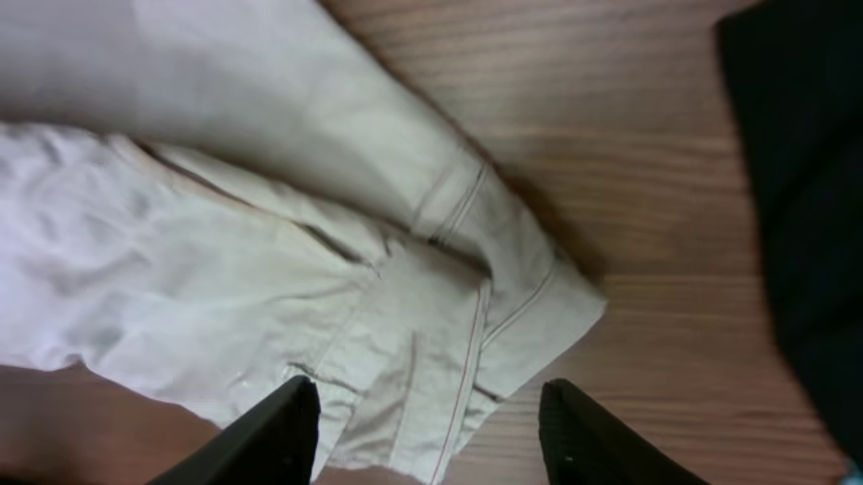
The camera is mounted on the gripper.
For the tool tip to get to the black garment @ (792,41), move it 16.4 centimetres to the right, 7.2 centimetres up and 14.5 centimetres forward.
